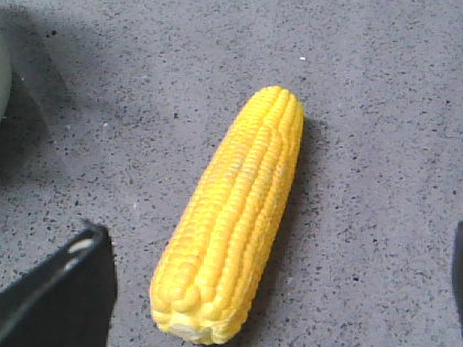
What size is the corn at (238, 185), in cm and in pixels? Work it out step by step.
Physical span ≈ 15.2 cm
Edges: (184, 338), (275, 86)
Span in pixels = √((275 - 184)² + (338 - 86)²) = 268 px
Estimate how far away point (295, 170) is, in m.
0.342
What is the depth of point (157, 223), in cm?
31.7
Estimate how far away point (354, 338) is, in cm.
27.0
